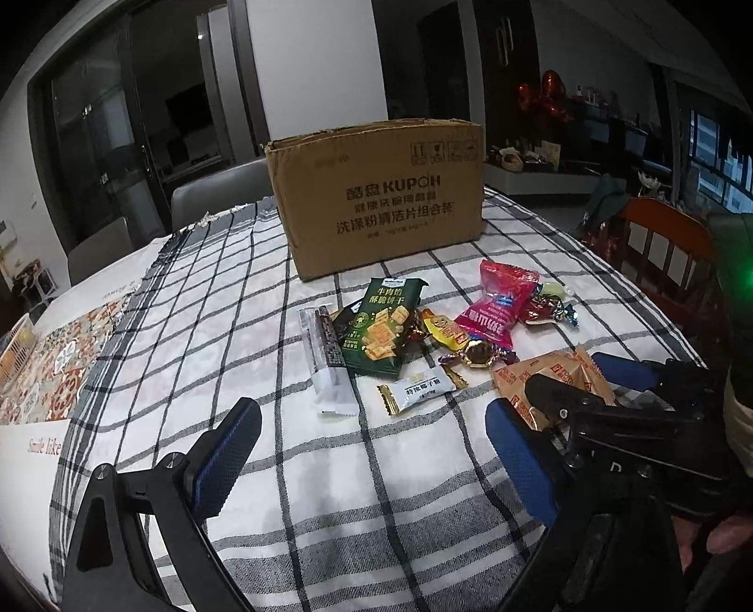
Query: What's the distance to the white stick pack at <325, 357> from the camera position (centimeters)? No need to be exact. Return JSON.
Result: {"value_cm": 21}
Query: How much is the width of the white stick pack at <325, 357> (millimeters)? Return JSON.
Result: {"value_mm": 26}
